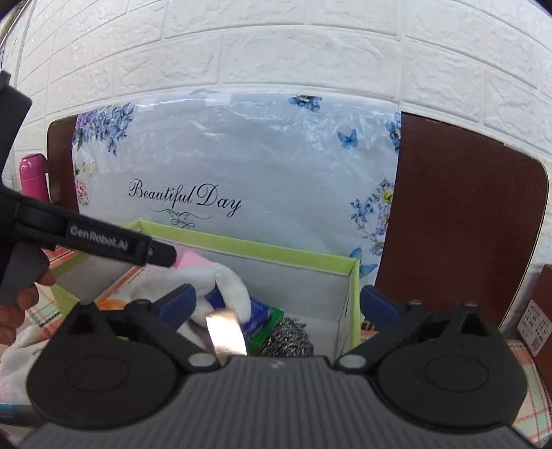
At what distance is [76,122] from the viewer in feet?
1.044

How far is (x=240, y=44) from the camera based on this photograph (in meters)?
0.240

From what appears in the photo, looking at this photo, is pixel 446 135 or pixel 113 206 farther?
pixel 113 206

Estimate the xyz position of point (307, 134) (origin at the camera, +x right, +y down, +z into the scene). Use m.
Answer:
(0.029, -0.085, 0.234)

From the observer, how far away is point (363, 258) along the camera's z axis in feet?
0.834

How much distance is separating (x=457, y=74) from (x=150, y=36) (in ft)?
1.293

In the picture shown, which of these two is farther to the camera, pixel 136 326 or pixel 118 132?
pixel 118 132

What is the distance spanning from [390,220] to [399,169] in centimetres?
5.2

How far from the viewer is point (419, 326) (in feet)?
0.233

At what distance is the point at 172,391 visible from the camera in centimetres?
4.4

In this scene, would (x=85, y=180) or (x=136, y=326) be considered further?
(x=85, y=180)

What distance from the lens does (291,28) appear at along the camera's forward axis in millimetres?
220

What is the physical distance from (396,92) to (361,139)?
70 mm

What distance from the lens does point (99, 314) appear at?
0.071 metres

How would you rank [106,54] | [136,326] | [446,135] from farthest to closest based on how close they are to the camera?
[106,54] > [446,135] > [136,326]

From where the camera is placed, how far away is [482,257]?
21.6cm

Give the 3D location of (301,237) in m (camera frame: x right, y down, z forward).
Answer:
(0.026, 0.013, 0.267)

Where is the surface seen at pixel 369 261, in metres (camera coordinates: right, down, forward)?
(0.097, 0.039, 0.254)

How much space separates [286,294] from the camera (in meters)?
0.282

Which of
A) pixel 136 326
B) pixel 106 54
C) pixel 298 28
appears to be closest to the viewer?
pixel 136 326

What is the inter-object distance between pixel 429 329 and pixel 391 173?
0.591ft

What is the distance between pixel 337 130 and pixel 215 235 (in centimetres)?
17.1

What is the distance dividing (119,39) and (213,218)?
13.36 inches
